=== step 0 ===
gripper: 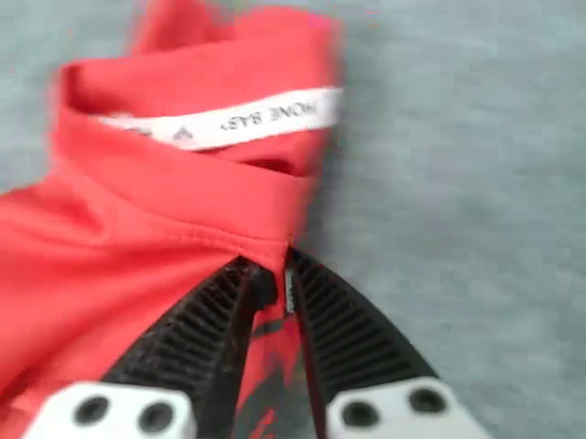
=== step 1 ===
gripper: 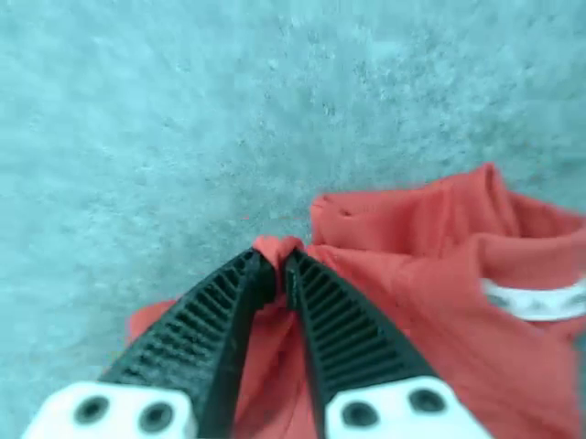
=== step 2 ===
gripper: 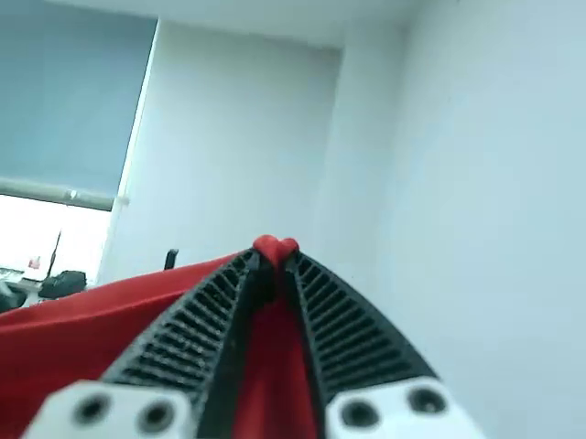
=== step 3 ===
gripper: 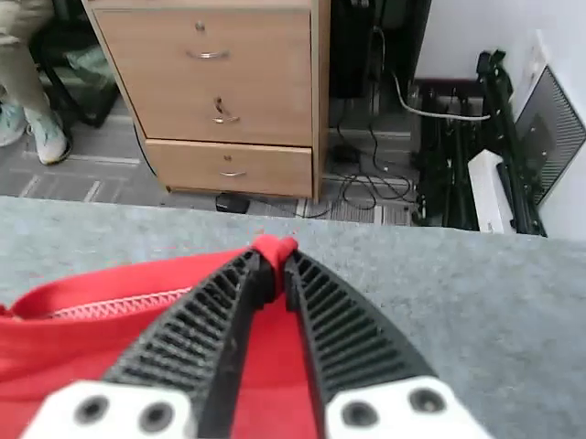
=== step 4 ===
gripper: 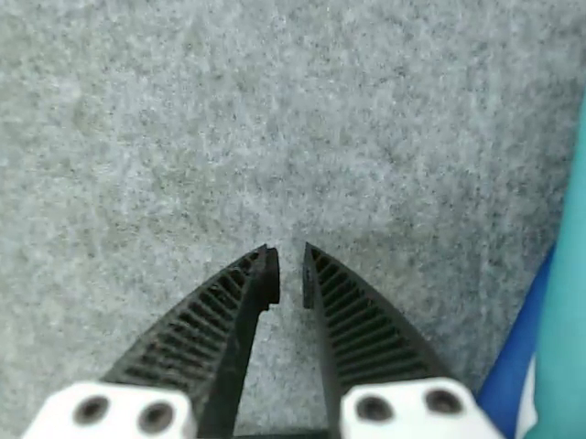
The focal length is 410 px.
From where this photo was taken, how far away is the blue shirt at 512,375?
12.3 cm
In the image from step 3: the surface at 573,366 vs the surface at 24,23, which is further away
the surface at 24,23
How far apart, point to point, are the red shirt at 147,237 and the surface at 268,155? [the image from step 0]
5.0 cm
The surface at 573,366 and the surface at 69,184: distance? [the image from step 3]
151.9 cm
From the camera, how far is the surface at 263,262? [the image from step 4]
11.9 cm
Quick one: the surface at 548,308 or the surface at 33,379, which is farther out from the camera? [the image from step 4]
the surface at 33,379
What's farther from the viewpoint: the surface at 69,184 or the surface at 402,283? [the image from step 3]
the surface at 69,184
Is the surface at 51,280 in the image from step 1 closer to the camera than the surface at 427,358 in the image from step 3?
yes
